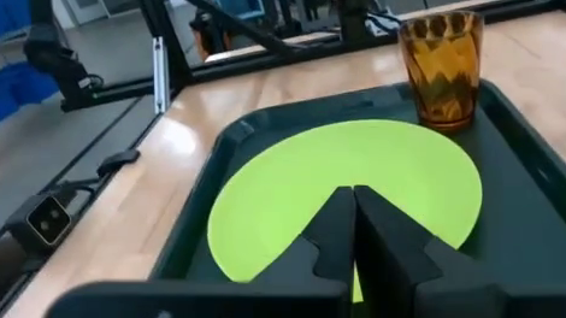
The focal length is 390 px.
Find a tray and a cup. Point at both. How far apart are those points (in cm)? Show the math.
Tray: at (547, 239), depth ≈ 28.1 cm
Cup: at (446, 115), depth ≈ 41.9 cm
Difference across the image ≈ 10.0 cm
Depth difference = 41.9 − 28.1 = 13.8 cm
Straight-line distance = √(difference across the image² + depth difference²) = √(10.0² + 13.8²) = 17.0 cm
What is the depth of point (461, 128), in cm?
41.9
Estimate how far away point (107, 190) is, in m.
0.486
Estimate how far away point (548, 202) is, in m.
0.307
